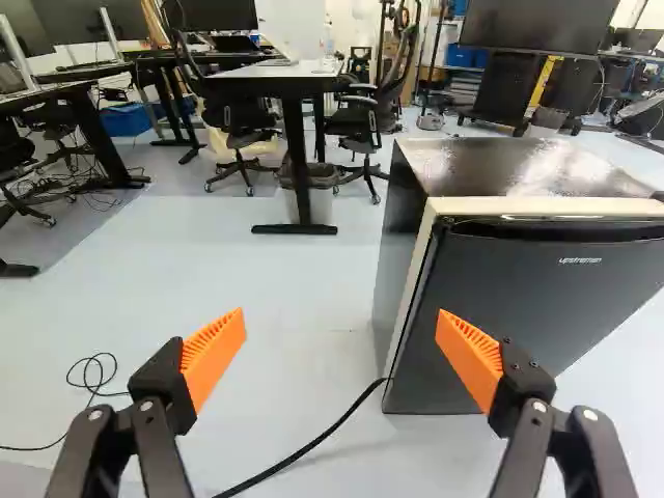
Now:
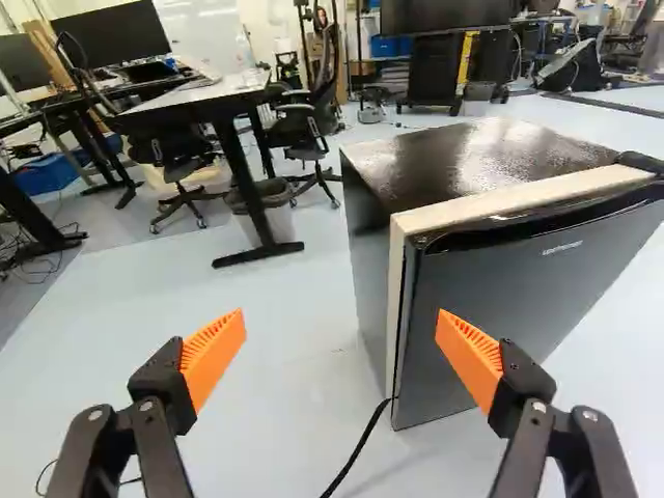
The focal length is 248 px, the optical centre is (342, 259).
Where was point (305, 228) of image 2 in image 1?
[342, 216]
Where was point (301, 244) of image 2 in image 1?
[335, 229]
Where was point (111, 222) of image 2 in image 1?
[172, 174]
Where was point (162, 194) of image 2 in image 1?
[221, 158]
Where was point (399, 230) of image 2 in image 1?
[432, 211]
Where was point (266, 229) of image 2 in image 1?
[306, 207]
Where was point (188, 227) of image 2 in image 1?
[237, 192]
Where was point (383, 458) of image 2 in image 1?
[367, 433]
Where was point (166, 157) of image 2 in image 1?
[233, 124]
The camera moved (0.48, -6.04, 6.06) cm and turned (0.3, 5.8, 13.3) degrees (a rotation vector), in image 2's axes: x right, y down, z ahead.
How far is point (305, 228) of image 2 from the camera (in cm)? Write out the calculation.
Same point in image 1: (342, 216)
Lens distortion: small
Without the rotation = (342, 216) rotated by (-0.3, -5.8, -13.3) degrees = (307, 221)
Parallax in y = 221 - 228 = -7 px, too small to triangulate
Estimated depth ≈ 172.8 cm
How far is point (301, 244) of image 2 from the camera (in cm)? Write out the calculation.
Same point in image 1: (335, 229)
Lens distortion: small
Without the rotation = (335, 229) rotated by (-0.3, -5.8, -13.3) degrees = (303, 235)
Parallax in y = 235 - 244 = -9 px, too small to triangulate
Estimated depth ≈ 153.7 cm
